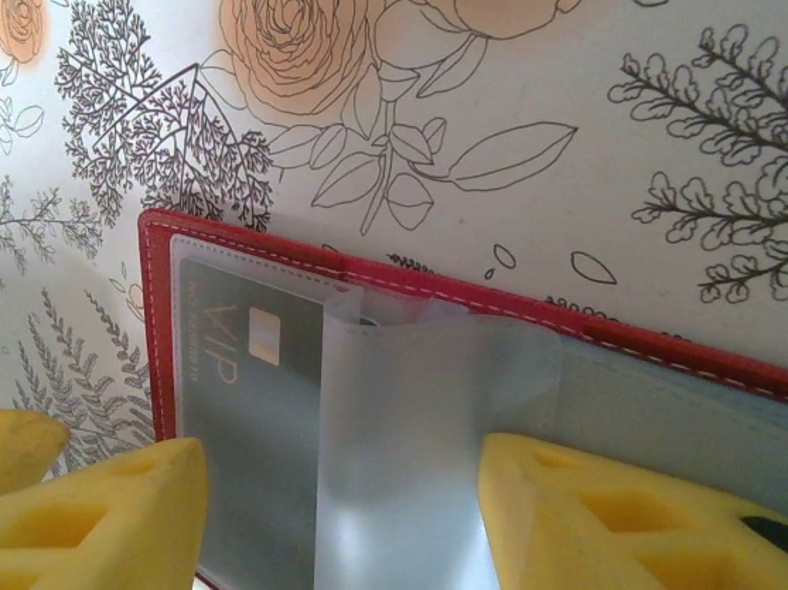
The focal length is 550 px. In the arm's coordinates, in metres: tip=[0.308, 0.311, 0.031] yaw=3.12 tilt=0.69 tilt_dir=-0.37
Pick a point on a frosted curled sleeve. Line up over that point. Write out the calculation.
Frosted curled sleeve: at (399, 449)
Spot straight below the gripper: (366, 445)
Gap right in the image ≈ 0.005 m
Gap up in the image ≈ -0.001 m
Image right, in the arm's axes = (cos(yaw), sin(yaw)) = (cos(3.12), sin(3.12)) = (-1.000, 0.022)
Image up, in the arm's axes = (-sin(yaw), cos(yaw)) = (-0.022, -1.000)
Move = gap right × image right + gap up × image up = 0.005 × (-1.000, 0.022) + (-0.001) × (-0.022, -1.000) = (-0.005, 0.001) m
Goal = tip + move = (0.308, 0.311) + (-0.005, 0.001) = (0.303, 0.312) m
Length of the move = √((-0.005)² + 0.001²) = 0.005 m
Already lined up (within 0.02 m)? 0.005 < 0.02, so yes
